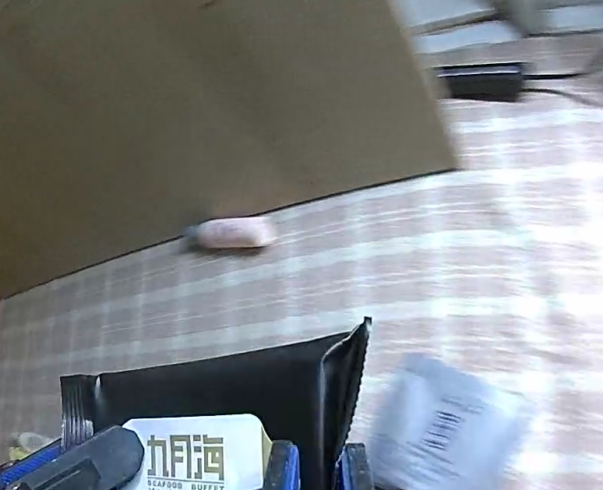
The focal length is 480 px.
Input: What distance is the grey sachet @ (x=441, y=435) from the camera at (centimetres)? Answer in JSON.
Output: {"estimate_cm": 23}
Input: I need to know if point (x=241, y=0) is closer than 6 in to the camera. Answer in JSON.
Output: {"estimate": false}
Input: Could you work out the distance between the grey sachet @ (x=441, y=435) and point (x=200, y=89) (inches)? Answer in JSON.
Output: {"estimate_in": 9}
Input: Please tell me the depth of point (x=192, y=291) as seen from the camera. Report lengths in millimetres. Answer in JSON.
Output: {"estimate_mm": 354}
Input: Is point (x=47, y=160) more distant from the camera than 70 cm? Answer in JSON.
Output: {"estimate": false}
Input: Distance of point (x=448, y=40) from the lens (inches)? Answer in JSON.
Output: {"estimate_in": 13}
